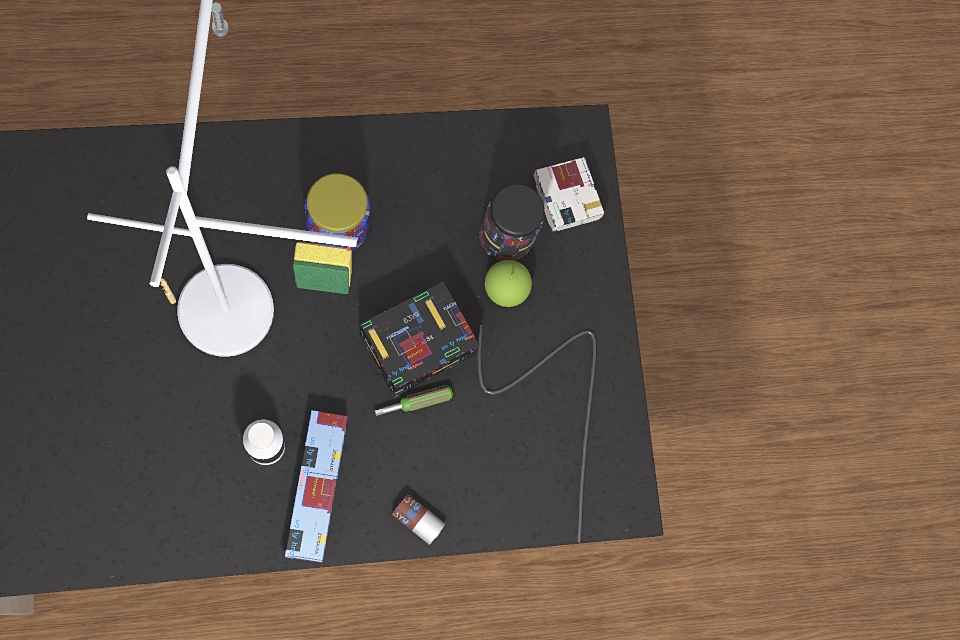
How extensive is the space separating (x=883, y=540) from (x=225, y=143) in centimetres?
139.2

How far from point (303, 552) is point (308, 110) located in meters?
1.070

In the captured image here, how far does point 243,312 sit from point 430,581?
29.60 inches

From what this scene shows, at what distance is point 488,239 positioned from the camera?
155.8 centimetres

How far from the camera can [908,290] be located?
2318 mm

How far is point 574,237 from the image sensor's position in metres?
1.628

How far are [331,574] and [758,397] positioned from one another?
850 mm

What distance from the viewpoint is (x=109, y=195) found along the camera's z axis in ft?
5.153

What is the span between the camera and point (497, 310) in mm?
1592

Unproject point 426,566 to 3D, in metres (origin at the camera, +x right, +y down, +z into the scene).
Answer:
(-0.094, 0.432, 2.091)

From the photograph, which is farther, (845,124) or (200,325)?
(845,124)

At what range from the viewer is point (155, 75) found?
225.3 centimetres

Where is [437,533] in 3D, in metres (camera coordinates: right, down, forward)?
(-0.053, 0.265, 1.481)

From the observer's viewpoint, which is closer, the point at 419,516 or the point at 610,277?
the point at 419,516

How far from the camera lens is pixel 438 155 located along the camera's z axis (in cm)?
163.5

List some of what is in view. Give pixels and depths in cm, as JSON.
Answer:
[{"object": "jar", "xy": [338, 208], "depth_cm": 149.7}, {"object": "sponge", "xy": [322, 267], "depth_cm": 121.7}]

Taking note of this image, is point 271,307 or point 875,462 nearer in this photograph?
point 271,307

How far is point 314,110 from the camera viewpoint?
2.271 meters
